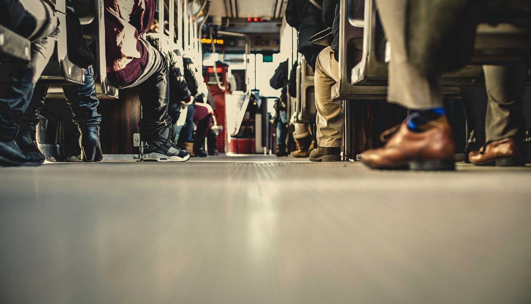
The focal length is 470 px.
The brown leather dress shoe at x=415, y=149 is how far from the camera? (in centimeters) about 132.5cm
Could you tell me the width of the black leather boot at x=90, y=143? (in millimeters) about 92mm
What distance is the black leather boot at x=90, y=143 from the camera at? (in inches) about 86.6in
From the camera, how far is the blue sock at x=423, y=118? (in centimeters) about 134.0cm
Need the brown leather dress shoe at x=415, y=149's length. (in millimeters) about 265mm
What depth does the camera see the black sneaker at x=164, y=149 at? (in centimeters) about 247.4cm
